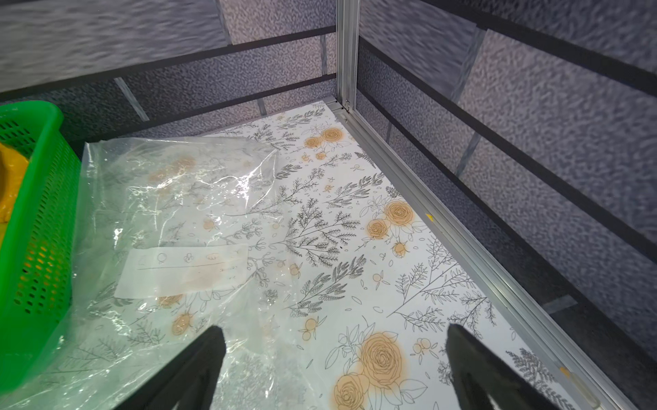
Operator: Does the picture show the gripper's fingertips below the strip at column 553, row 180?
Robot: yes
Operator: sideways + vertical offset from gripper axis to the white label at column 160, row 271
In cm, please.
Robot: 21.2 centimetres to the left, 10.5 centimetres down
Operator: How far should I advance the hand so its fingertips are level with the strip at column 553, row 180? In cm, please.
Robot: 16.0 centimetres
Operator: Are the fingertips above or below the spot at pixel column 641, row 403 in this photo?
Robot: above
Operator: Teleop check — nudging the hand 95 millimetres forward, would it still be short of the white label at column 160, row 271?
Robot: yes
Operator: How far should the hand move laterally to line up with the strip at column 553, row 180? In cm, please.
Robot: 22.4 centimetres to the right
